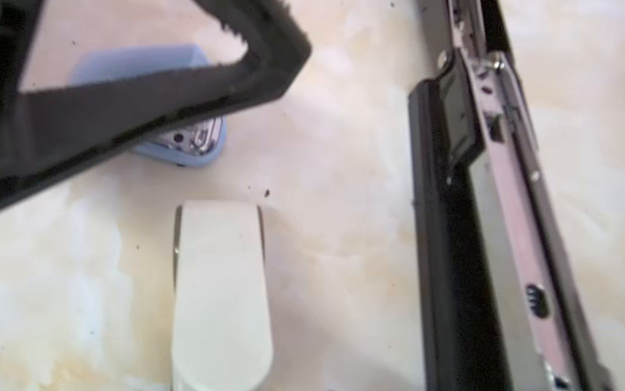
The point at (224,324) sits 4.2 in from the camera.
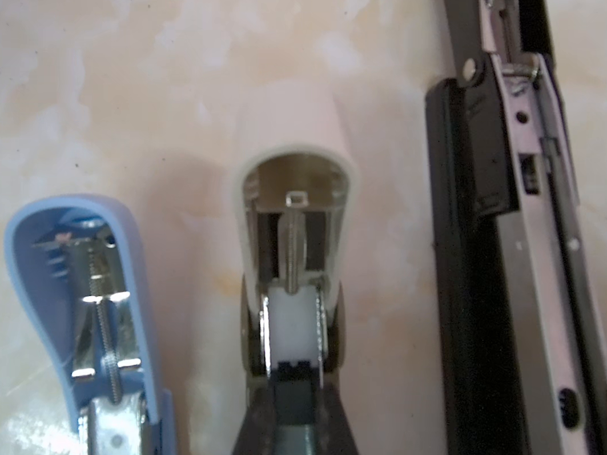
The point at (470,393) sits 4.6 in from the camera.
